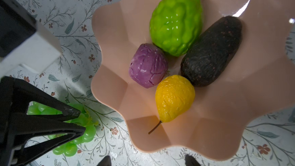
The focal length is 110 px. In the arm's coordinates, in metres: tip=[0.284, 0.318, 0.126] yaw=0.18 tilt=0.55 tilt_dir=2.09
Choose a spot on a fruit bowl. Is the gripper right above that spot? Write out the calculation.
Fruit bowl: at (221, 121)
Spot straight below the gripper: (156, 140)
Offset right in the picture ≈ 0.085 m
Offset up in the picture ≈ 0.022 m
Picture right, in the arm's axes = (cos(yaw), sin(yaw)) = (cos(0.18), sin(0.18)) = (0.984, 0.179)
Picture up, in the arm's axes = (-sin(yaw), cos(yaw)) = (-0.179, 0.984)
Move = offset right × picture right + offset up × picture up = 0.085 × (0.984, 0.179) + 0.022 × (-0.179, 0.984) = (0.080, 0.037) m
Goal = tip + move = (0.284, 0.318) + (0.080, 0.037) = (0.364, 0.355) m
Length of the move = √(0.080² + 0.037²) = 0.088 m
Lined up (within 0.02 m)? 0.088 ≥ 0.02, so no
